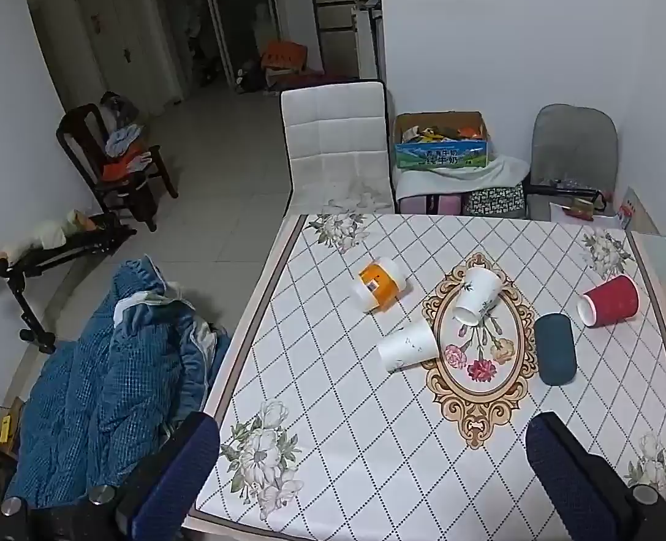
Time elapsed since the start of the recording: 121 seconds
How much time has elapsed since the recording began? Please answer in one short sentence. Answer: The elapsed time is 121 seconds.
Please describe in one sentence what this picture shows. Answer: The picture shows a room with a table covered by a floral, diamond-patterned cloth, on which several cups and similar containers lie, with chairs and blue bedding nearby.
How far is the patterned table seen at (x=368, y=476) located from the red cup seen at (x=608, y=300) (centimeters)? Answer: 51.4 centimetres
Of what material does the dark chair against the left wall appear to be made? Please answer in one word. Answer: Wood
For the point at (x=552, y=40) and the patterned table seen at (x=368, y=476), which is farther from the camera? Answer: The point at (x=552, y=40)
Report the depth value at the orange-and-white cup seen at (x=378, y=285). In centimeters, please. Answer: 64.7 centimetres
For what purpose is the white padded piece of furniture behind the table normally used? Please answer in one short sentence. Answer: It is normally used for sitting.
